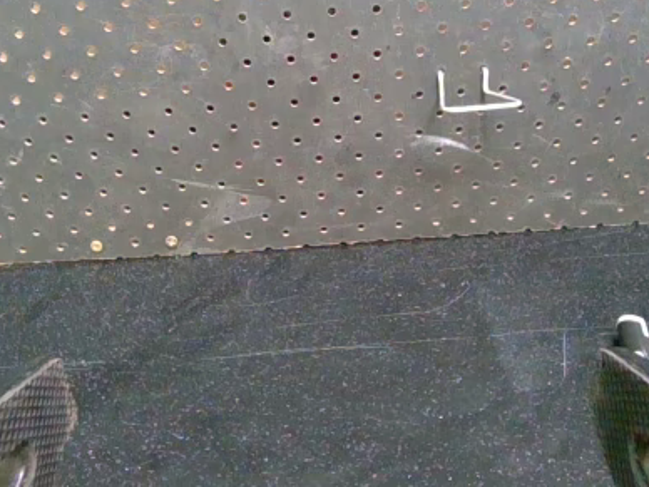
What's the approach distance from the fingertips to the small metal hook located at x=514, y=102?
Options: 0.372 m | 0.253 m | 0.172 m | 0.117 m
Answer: 0.253 m
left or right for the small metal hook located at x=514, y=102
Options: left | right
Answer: right
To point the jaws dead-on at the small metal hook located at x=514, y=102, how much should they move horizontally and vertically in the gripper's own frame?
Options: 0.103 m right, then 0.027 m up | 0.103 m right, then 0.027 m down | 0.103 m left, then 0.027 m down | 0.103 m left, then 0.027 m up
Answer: 0.103 m right, then 0.027 m down
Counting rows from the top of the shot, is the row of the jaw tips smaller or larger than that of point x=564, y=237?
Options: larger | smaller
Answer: larger
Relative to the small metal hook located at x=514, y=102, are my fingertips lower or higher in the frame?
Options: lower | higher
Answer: lower
